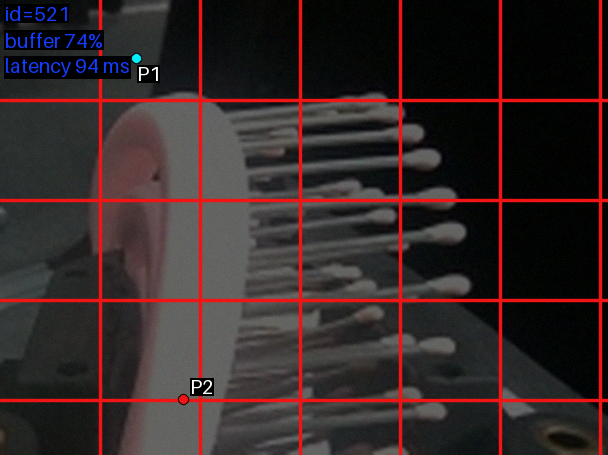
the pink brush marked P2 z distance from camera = 6.4 centimeters
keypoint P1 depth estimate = 230.5 centimeters
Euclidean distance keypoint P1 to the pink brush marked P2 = 235.4 centimeters
